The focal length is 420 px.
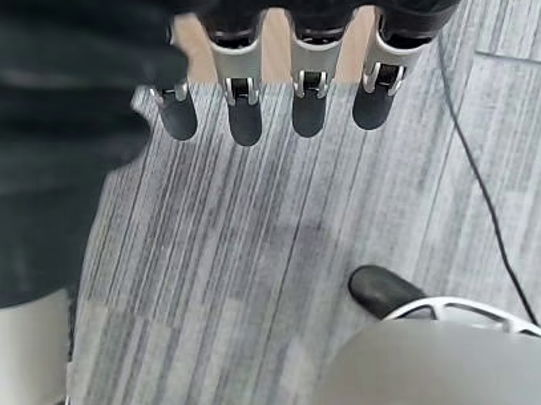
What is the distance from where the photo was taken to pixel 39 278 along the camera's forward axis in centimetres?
5.9

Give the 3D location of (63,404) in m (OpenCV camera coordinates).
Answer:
(-0.042, 0.041, 0.079)

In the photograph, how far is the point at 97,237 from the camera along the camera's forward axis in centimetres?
64.9

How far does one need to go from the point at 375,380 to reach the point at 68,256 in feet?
0.432

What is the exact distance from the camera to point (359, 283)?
0.591 metres

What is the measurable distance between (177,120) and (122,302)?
52.1cm

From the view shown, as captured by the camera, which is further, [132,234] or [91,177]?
[132,234]

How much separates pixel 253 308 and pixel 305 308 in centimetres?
7.5

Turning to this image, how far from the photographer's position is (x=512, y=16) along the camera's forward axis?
631 millimetres

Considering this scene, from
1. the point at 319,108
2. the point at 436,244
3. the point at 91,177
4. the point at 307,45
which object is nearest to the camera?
the point at 91,177

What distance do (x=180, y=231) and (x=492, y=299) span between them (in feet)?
1.457

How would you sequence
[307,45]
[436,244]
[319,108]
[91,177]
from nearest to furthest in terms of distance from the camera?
[91,177] < [307,45] < [319,108] < [436,244]

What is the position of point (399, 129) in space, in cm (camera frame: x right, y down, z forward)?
(18.0, -10.3, 62.4)

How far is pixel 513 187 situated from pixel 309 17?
0.589 m

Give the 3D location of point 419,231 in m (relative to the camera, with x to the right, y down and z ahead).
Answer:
(0.204, 0.042, 0.604)

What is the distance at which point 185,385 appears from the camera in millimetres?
604

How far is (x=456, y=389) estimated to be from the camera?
5.54 inches

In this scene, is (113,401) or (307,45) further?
(113,401)

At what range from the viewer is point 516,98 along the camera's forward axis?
0.615m

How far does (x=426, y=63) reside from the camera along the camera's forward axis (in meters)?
0.631

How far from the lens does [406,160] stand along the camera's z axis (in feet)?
2.027

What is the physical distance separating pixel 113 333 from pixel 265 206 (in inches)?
12.19

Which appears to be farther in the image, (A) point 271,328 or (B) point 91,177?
(A) point 271,328
